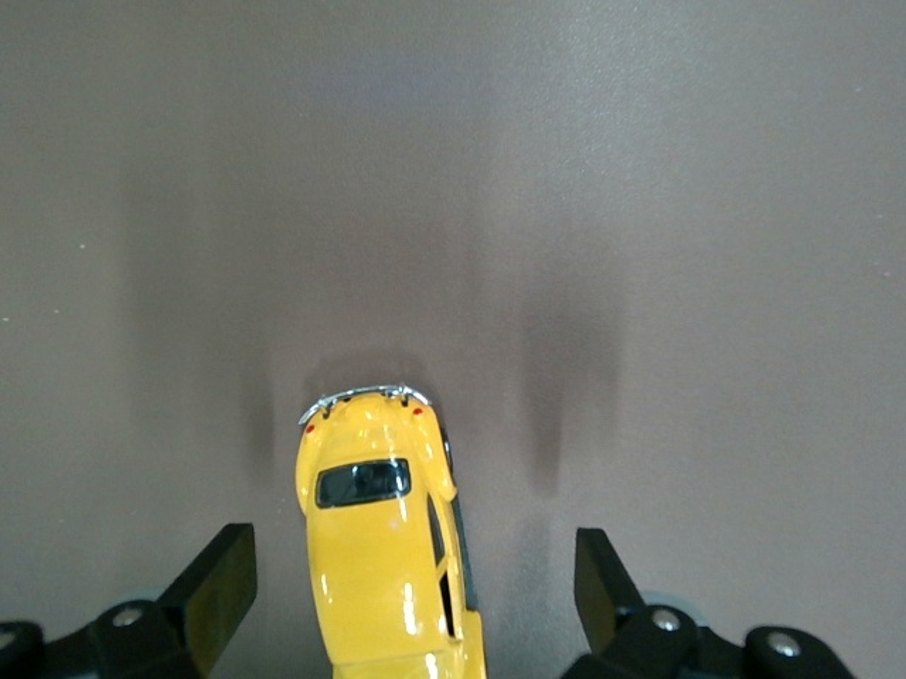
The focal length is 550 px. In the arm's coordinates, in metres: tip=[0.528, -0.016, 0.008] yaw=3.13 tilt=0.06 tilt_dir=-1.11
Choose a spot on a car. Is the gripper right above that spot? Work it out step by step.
Car: pixel (375, 487)
Where the gripper would land: (420, 540)
Error right in the picture ≈ -0.009 m
Error up in the picture ≈ 0.023 m
Picture right, in the arm's axes = (cos(yaw), sin(yaw)) = (cos(3.13), sin(3.13)) = (-1.000, 0.012)
Picture up, in the arm's axes = (-sin(yaw), cos(yaw)) = (-0.012, -1.000)
Move = error right × picture right + error up × picture up = -0.009 × (-1.000, 0.012) + 0.023 × (-0.012, -1.000) = (0.009, -0.023) m
Target = tip + move = (0.528, -0.016) + (0.009, -0.023) = (0.537, -0.039) m
Length of the move = √(0.009² + (-0.023)²) = 0.025 m
Lined up (within 0.02 m)? 0.025 ≥ 0.02, so no
